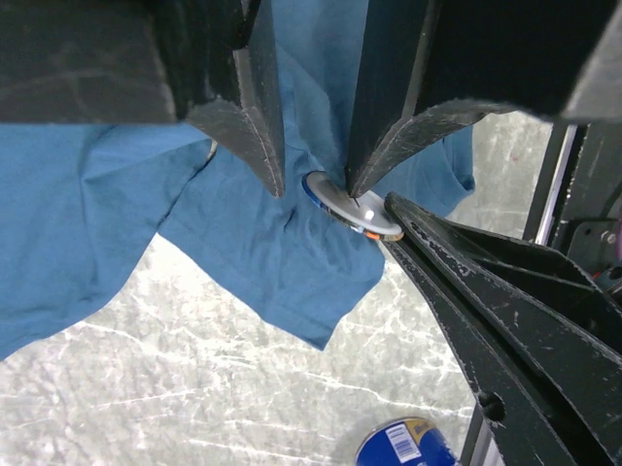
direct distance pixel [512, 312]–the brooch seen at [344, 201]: 6.6cm
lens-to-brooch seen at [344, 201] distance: 14.2cm
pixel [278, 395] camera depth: 36.8cm
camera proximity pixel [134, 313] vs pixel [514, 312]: Pixel [514, 312]
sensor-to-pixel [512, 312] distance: 11.8cm
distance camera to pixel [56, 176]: 25.4cm
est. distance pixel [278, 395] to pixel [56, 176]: 26.6cm
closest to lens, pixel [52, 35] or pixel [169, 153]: Pixel [52, 35]
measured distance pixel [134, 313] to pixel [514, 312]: 28.0cm
